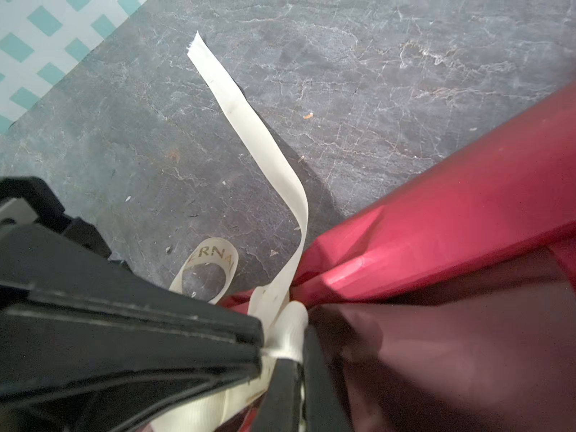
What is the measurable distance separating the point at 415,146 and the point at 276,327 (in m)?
0.16

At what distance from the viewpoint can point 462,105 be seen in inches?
6.93

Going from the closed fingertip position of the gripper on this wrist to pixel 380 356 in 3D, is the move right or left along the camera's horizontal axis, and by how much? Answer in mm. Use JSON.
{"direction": "right", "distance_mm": 34}

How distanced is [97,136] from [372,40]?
0.35m

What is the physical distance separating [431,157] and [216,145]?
0.633ft

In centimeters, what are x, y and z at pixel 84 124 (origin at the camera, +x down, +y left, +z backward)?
(-11.9, 27.9, -34.6)

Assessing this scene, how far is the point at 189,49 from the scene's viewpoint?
12.36 inches

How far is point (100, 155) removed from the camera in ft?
1.01

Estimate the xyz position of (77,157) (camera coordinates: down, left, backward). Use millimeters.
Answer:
(-71, 268, -324)

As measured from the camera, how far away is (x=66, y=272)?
0.234 ft

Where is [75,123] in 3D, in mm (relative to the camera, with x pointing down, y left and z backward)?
(-123, 299, -356)

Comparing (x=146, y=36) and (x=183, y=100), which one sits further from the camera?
(x=146, y=36)

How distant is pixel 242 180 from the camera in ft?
0.73

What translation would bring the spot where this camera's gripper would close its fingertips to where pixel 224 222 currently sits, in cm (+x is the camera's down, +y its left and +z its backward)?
(-4.2, 5.9, -12.0)

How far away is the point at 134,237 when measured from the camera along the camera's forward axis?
24.9 centimetres

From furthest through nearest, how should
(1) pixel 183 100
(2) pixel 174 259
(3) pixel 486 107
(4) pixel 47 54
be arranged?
1. (4) pixel 47 54
2. (1) pixel 183 100
3. (2) pixel 174 259
4. (3) pixel 486 107

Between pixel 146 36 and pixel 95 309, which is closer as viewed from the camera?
pixel 95 309

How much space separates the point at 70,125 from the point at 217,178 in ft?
0.94

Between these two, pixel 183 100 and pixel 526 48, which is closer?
pixel 526 48

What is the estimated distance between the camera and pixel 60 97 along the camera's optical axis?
1.324 ft

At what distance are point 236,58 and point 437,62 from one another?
0.21m

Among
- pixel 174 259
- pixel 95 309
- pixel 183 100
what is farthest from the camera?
pixel 183 100

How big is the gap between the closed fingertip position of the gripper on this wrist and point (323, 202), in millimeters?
110

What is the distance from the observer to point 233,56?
28.0 centimetres

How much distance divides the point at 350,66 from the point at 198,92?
173 millimetres

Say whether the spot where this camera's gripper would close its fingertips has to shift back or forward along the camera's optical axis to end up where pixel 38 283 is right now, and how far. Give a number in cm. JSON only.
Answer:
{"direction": "back", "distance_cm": 3.0}

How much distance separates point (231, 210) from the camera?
21.6 cm
